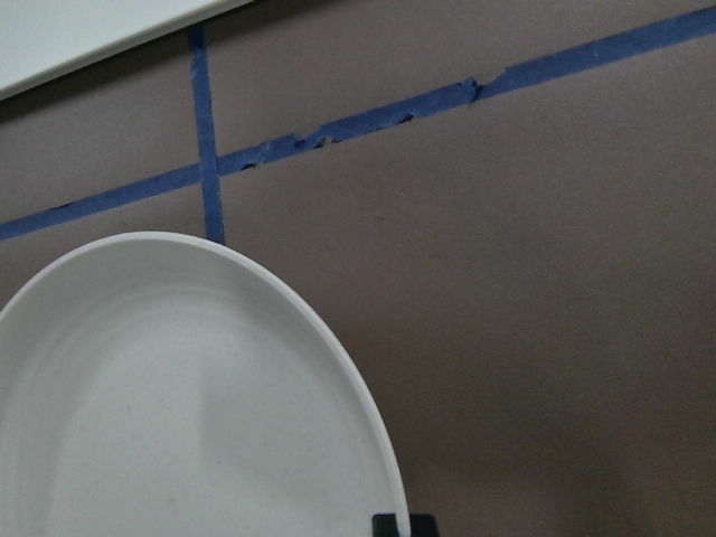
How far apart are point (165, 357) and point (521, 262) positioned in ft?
0.475

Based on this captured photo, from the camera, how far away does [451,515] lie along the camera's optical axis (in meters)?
0.188

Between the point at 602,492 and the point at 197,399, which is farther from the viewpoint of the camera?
the point at 197,399

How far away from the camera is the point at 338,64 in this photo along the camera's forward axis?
225 millimetres

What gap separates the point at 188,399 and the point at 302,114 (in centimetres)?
13.0

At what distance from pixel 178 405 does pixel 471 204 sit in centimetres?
14.0

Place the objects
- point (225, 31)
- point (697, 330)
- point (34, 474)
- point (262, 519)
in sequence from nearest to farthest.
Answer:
1. point (697, 330)
2. point (262, 519)
3. point (34, 474)
4. point (225, 31)

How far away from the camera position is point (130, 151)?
26.3cm

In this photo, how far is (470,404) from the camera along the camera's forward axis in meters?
0.190

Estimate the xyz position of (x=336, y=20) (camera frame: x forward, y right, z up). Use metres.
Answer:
(0.228, -0.010, 0.109)

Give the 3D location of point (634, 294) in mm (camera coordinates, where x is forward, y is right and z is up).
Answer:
(175, 93, -9)

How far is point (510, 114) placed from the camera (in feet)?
0.644

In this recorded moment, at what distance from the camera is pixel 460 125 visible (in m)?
0.203

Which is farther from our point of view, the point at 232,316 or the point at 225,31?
the point at 225,31

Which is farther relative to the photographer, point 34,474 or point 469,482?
point 34,474

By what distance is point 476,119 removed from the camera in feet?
0.659

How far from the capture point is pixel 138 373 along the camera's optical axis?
214 mm

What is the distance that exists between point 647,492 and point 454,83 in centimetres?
16.1

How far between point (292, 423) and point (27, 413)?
12.3 centimetres

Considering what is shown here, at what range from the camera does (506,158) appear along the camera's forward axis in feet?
0.640

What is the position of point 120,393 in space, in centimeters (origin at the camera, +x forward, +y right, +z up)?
(21.6, -10.0, -5.3)

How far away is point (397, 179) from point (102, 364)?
146mm

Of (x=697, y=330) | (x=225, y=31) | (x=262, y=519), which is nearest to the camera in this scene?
(x=697, y=330)
